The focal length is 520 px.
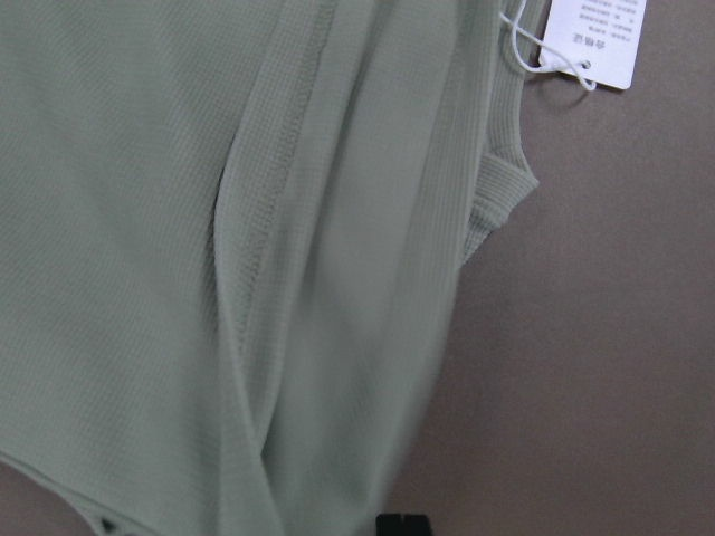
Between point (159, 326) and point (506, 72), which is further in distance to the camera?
point (506, 72)

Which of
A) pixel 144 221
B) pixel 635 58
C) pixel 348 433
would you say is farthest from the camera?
pixel 635 58

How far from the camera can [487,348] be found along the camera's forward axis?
200mm

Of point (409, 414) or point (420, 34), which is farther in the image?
point (420, 34)

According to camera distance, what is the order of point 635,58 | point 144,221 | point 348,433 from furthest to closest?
point 635,58
point 144,221
point 348,433

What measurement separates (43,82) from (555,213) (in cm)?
21.3

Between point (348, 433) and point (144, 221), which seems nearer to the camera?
point (348, 433)

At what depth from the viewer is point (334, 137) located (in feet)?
0.675

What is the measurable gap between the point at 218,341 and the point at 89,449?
0.055 metres

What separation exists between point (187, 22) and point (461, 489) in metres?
0.214

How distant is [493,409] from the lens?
0.197 m

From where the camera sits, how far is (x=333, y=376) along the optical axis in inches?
7.17

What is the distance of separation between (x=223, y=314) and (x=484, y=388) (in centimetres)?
10.1

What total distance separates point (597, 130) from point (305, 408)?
16.2 centimetres

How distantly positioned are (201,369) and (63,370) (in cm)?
4.9

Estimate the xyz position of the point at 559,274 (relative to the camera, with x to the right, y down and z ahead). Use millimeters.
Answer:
(79, 3, 205)

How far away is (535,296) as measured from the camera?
20.3 centimetres

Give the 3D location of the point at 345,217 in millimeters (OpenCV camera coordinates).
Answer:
(-5, -19, 199)

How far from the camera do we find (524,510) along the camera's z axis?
0.629 feet

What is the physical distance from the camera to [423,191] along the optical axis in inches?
7.90

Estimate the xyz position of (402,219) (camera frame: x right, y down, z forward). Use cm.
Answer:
(1.7, -1.8, 19.7)

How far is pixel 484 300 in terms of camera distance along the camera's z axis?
20.2 cm

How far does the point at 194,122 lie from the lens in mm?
206
